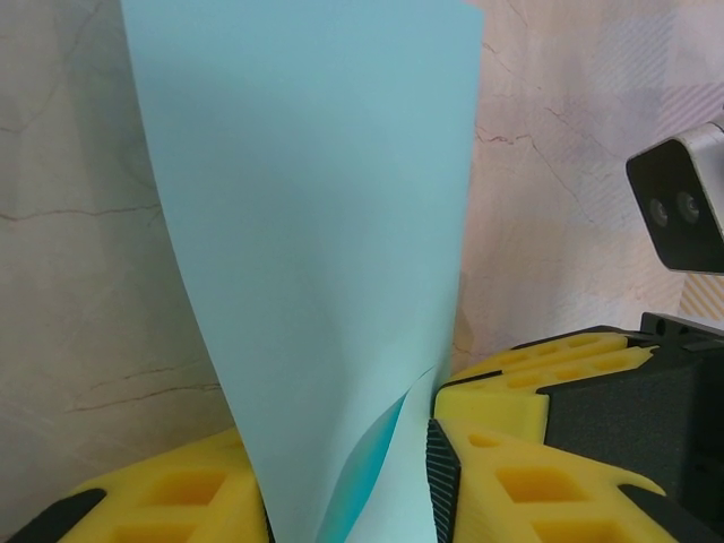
Quick one: depth of the sheet at (307, 226)?
About 9.4 cm
How much distance separates the camera from point (169, 217)?
About 7.6 cm
In terms of distance to the camera, which is greater: point (105, 65) or point (473, 315)?
Point (473, 315)
